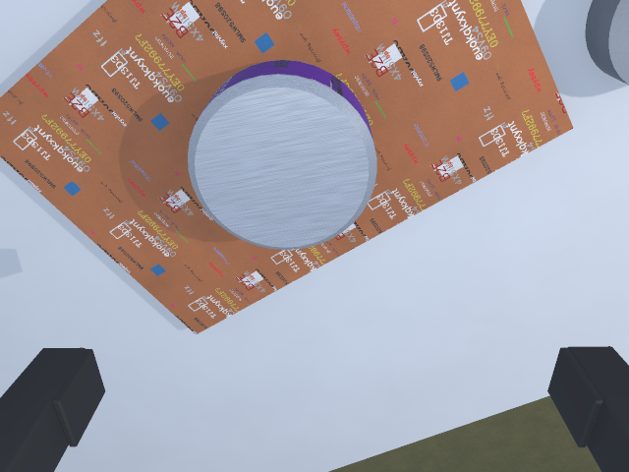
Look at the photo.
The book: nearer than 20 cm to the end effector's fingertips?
Yes.
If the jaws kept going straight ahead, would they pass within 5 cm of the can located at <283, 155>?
Yes.
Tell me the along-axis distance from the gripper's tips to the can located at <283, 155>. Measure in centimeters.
11.9
